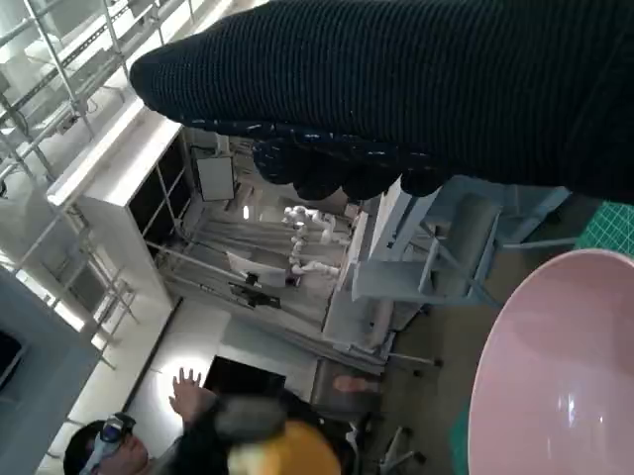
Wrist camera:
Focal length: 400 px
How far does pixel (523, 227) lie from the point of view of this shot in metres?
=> about 1.88 m
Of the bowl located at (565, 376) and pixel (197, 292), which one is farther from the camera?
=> pixel (197, 292)
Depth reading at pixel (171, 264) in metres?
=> about 4.33 m
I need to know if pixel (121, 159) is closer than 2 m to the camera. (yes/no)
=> no
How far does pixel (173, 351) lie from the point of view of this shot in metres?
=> about 4.16 m
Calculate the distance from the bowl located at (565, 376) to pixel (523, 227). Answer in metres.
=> about 1.79 m
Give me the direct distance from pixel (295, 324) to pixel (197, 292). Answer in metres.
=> about 1.11 m
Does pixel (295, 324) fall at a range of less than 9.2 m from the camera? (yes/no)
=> yes
